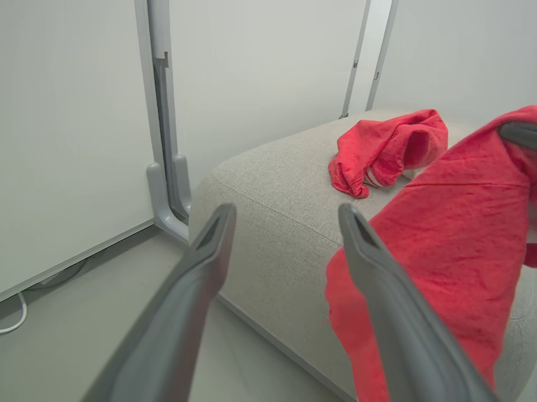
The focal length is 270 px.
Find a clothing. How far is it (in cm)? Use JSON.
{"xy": [394, 146], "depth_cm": 39.8}
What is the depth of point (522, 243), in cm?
15.3
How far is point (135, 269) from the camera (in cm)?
69.0
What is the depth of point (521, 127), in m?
0.153
